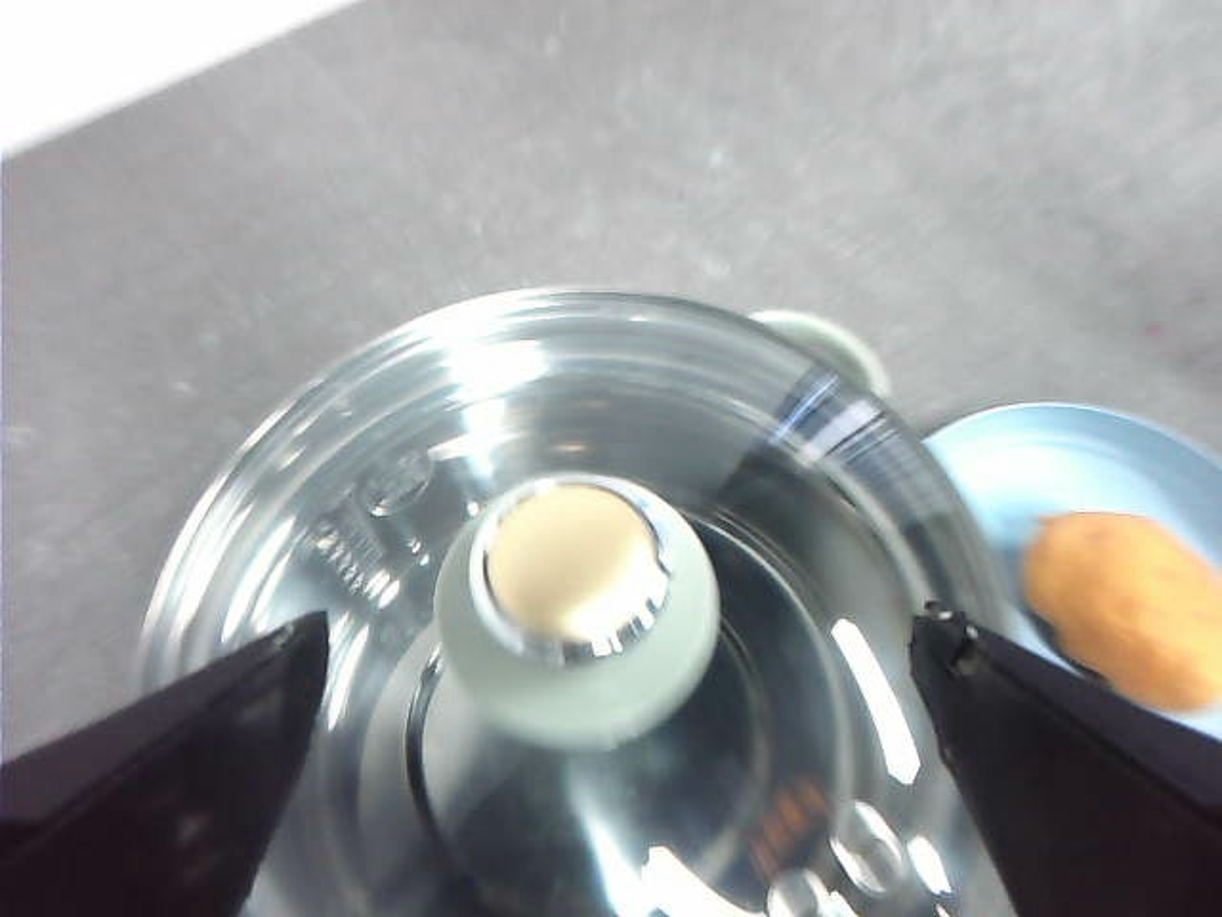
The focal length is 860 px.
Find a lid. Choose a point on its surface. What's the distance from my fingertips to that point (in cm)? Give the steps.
Where the fingertips would meet: at (624, 634), depth ≈ 13.3 cm
Lid: at (753, 772), depth ≈ 30.2 cm
Forward = object depth − fingertip depth = 30.2 − 13.3 = 16.9 cm
Right of the fingertips ≈ 4.5 cm
Down from the fingertips ≈ 8.2 cm
Total distance = √(forward² + right² + down²) = √(16.9² + 4.5² + 8.2²) = 19.3 cm
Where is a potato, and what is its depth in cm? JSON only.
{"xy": [1131, 600], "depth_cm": 34.3}
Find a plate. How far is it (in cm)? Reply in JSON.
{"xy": [1024, 463], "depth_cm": 42.8}
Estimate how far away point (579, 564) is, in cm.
20.3
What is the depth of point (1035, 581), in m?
0.38
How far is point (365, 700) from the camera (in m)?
0.31
